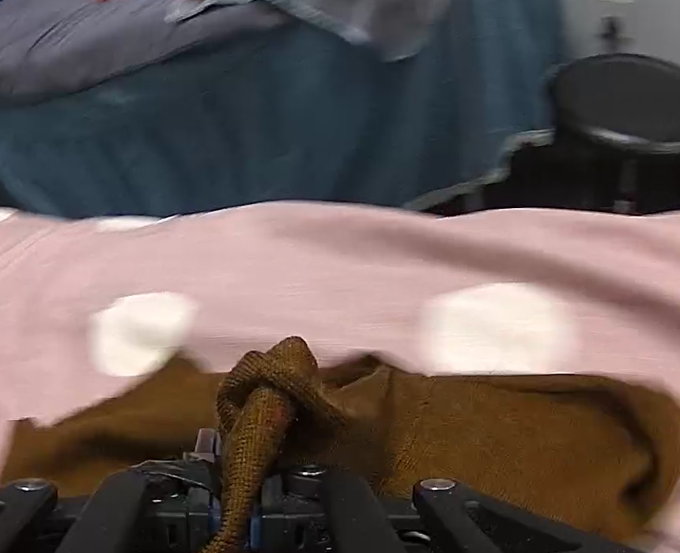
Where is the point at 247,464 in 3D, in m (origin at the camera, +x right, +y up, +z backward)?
(-0.017, -0.036, -0.107)

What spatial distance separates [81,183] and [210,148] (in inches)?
17.23

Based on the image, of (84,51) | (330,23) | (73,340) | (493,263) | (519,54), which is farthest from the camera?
(84,51)

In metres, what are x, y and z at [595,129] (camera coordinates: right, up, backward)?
(0.382, 0.214, -0.792)

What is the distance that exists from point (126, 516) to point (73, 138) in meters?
1.156

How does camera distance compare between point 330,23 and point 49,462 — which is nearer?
point 49,462

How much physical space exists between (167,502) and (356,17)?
2.165 feet

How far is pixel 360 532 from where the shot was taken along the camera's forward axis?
2.96 inches

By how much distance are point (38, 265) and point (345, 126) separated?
0.464 m

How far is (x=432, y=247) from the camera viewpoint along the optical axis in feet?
1.069

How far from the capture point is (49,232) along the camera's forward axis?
1.536ft

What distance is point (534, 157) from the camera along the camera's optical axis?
83.9cm

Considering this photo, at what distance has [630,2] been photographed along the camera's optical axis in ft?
3.375

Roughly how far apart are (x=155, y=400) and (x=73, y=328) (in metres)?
0.143

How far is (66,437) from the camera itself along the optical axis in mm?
237

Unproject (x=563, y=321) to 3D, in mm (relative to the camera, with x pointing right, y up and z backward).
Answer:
(108, -20, -269)

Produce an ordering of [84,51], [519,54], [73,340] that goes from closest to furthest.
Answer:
[73,340] → [519,54] → [84,51]

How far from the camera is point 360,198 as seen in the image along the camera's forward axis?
33.64 inches

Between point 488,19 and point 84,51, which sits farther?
point 84,51

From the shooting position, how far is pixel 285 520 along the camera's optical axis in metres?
0.091

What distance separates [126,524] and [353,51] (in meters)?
0.690

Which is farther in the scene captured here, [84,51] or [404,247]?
[84,51]

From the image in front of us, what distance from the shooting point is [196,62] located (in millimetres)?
773
